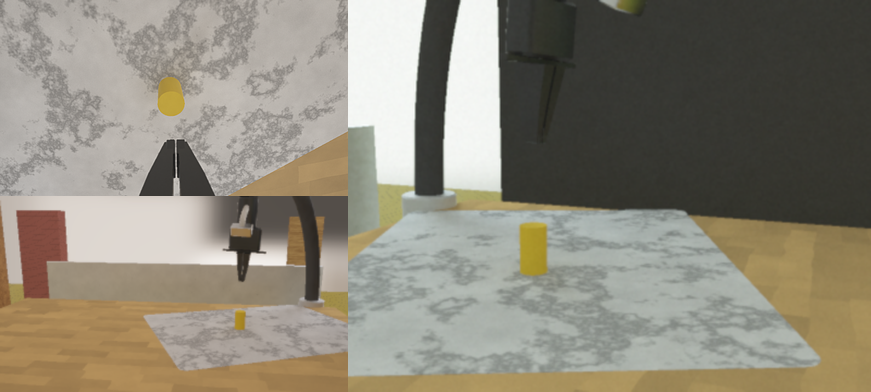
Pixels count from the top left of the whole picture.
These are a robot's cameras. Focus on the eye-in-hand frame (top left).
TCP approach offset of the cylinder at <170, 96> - 4 inches
